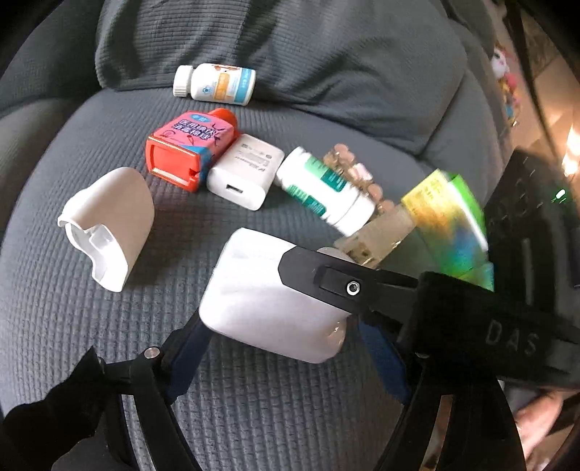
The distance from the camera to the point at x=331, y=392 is 4 in.
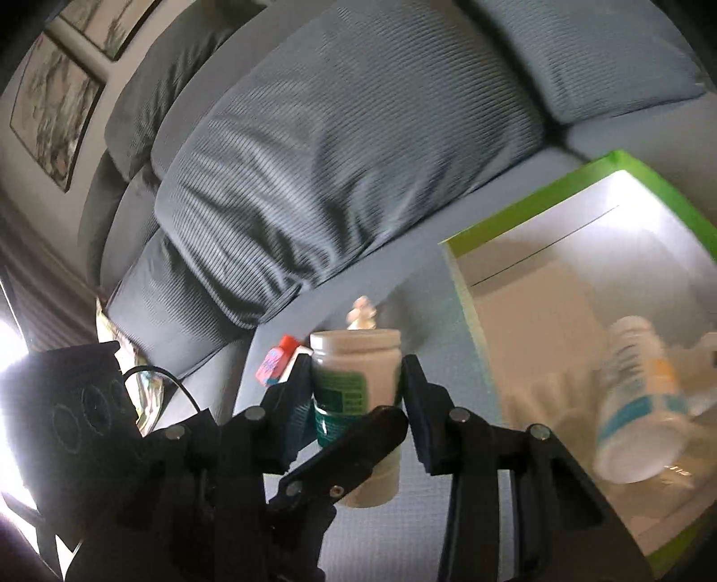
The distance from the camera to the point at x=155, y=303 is 21 in.
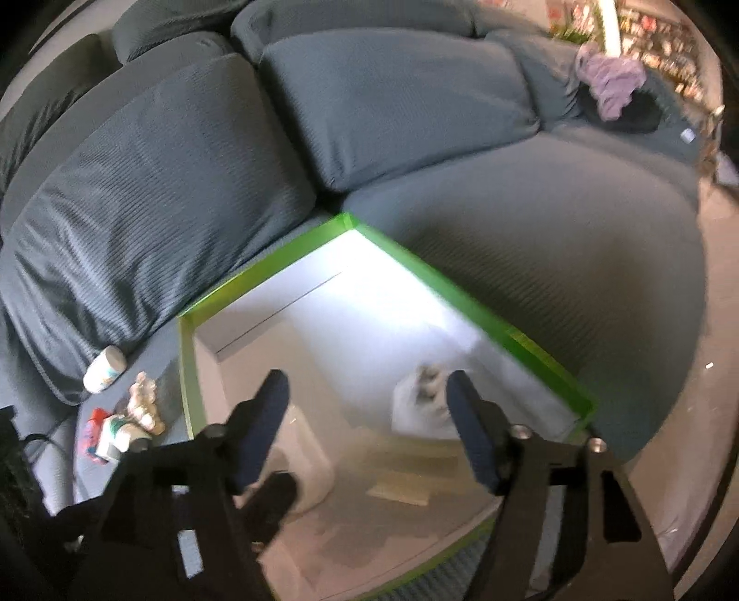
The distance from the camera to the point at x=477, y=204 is 15 in.
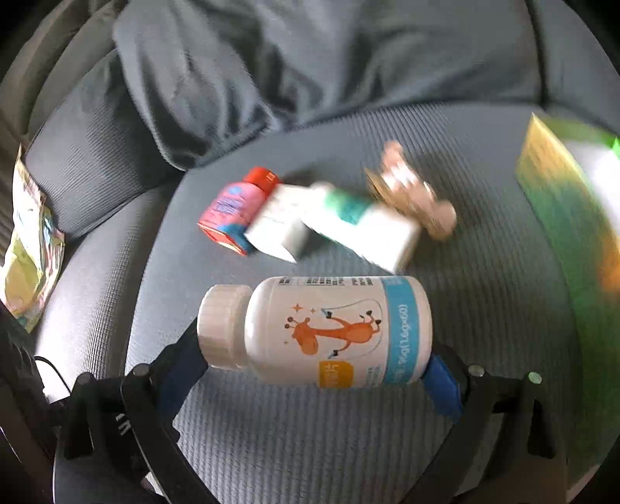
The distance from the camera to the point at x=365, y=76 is 9 in.
